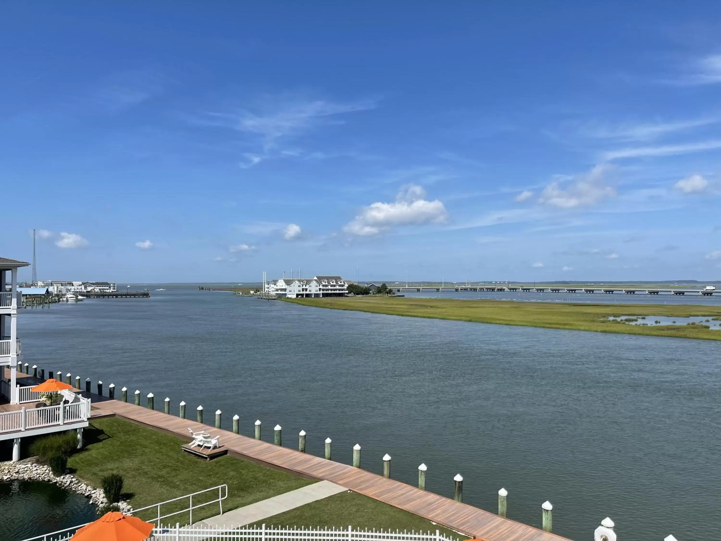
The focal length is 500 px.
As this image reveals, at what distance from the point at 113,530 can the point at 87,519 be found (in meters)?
8.92

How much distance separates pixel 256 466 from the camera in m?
22.1

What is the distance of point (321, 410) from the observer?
35.3 meters

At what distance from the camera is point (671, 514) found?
2069 centimetres

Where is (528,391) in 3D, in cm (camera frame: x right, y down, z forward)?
(1381, 993, 4094)

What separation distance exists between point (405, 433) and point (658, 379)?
28661 millimetres

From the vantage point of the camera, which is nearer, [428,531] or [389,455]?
[428,531]

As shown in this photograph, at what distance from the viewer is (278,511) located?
17.5 meters

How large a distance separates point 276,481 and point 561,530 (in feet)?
37.2

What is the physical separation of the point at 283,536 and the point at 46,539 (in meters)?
9.70

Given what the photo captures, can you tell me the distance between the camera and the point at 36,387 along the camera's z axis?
27.7 m

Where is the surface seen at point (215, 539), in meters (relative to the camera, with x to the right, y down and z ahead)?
(-4.59, 8.55, 15.84)

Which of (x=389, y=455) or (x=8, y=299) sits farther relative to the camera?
(x=8, y=299)

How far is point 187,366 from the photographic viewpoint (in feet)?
170

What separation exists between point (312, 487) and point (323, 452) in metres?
7.38

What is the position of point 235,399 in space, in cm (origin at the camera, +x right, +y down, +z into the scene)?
(-960, 987, 3828)

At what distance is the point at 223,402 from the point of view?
37.4 metres

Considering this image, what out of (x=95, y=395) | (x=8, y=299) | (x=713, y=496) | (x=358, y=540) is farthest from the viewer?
(x=95, y=395)

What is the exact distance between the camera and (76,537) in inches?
484

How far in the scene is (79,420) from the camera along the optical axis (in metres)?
25.2

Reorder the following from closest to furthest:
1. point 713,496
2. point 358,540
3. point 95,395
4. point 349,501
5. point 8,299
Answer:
point 358,540 < point 349,501 < point 713,496 < point 8,299 < point 95,395

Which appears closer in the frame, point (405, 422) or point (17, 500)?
point (17, 500)

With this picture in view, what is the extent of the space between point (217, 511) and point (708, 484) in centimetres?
2244
